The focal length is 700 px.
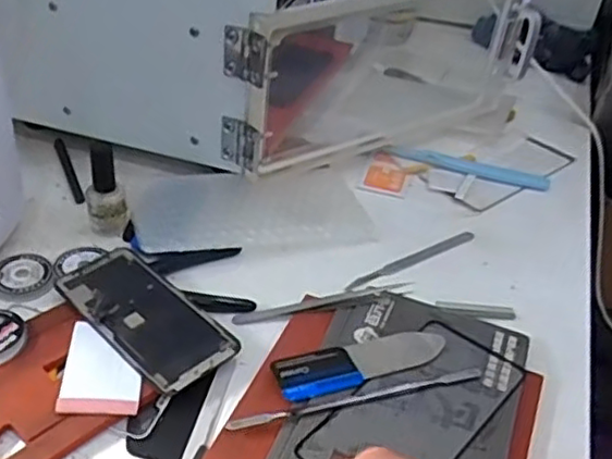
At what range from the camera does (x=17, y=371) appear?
429 mm

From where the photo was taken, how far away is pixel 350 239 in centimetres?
57.7

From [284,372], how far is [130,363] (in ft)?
0.331

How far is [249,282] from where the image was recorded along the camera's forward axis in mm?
528

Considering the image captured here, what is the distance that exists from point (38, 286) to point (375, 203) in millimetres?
294

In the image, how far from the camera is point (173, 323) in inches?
18.52

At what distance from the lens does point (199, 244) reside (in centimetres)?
52.9

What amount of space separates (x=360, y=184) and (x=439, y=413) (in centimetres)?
26.1

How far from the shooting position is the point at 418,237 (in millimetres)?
593

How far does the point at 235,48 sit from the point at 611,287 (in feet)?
1.752

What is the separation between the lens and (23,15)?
582mm

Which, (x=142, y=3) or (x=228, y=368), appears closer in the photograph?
(x=228, y=368)

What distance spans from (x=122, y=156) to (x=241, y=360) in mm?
262

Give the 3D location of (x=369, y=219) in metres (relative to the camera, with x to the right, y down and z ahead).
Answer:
(0.052, -0.008, 0.603)

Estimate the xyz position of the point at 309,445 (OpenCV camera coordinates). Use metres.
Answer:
(0.002, 0.129, 0.411)

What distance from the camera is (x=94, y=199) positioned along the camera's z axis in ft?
1.784

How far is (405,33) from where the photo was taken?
0.944 metres

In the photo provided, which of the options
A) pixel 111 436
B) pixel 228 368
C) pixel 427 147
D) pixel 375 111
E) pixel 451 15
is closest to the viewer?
pixel 111 436

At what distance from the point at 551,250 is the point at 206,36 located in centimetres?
33.1

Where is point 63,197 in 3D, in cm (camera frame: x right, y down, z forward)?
(-21.5, -2.9, 60.0)

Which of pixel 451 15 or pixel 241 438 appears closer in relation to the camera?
pixel 241 438

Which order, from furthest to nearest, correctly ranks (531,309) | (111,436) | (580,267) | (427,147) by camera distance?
(427,147) > (580,267) > (531,309) > (111,436)

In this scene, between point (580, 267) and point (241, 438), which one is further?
point (580, 267)
